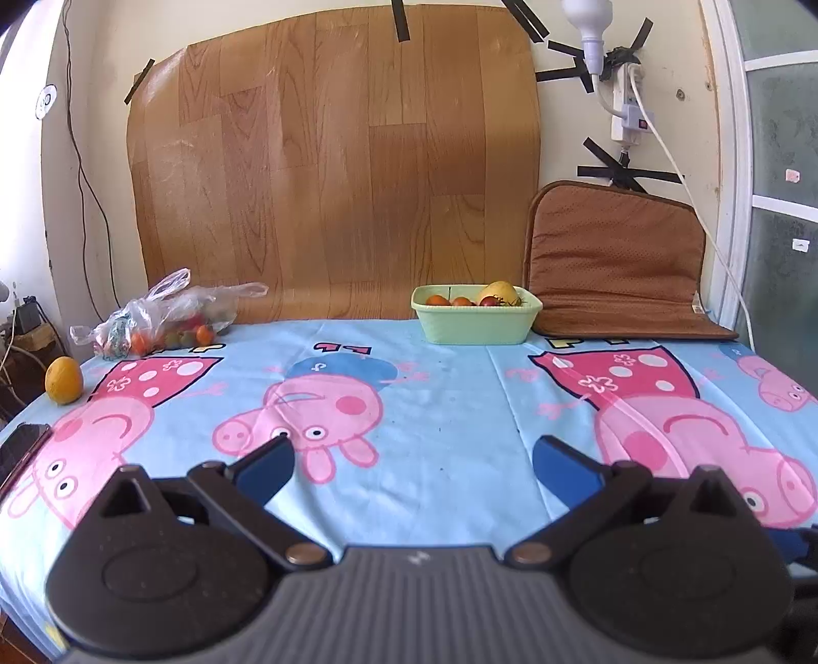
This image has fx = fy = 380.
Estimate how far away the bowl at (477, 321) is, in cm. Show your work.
Physical size ≈ 15.2 cm
Opposite edges: (417, 314), (536, 314)
Size in the image = 536 - 417 = 119 px
Distance = focal length · physical size / size in the image = 380 · 15.2 / 119 = 48.5 cm
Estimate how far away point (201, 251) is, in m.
0.616
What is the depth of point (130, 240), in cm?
59.9
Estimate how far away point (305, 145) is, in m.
0.532
